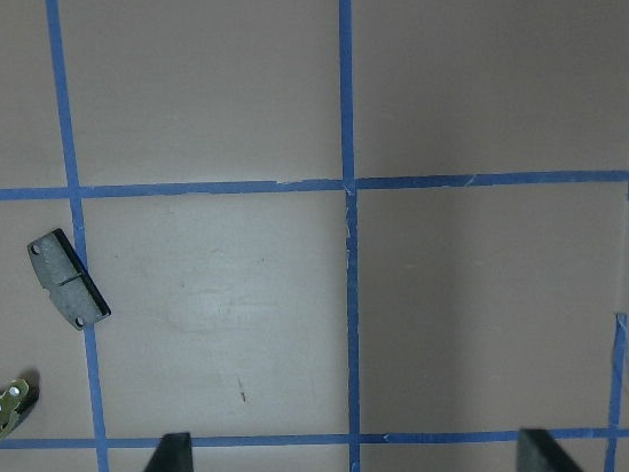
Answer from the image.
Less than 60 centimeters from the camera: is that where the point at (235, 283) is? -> Yes.
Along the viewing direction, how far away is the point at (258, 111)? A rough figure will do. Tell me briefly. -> Roughly 45 centimeters from the viewpoint.
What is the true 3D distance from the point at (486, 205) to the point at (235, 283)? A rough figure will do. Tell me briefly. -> Somewhere around 23 centimeters.
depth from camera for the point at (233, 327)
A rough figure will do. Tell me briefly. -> That's 48 centimeters.
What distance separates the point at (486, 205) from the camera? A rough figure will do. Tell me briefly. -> About 46 centimeters from the camera.
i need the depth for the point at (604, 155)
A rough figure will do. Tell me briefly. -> The point at (604, 155) sits about 45 centimeters away.
